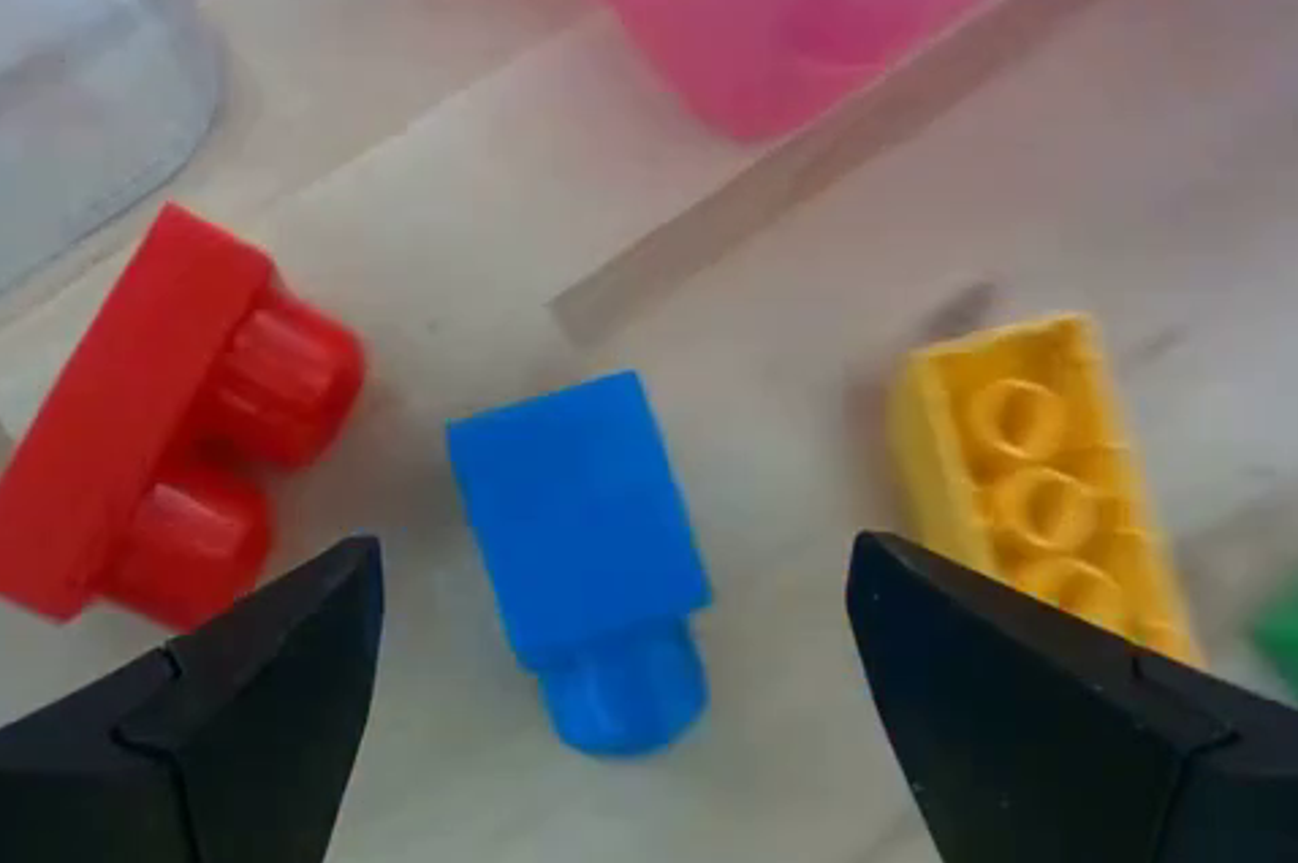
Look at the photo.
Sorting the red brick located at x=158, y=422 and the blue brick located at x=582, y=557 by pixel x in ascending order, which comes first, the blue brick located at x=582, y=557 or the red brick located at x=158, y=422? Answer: The red brick.
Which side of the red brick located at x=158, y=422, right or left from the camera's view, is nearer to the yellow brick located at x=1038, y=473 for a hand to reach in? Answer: Right.
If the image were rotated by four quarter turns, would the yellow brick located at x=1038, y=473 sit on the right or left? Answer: Right.
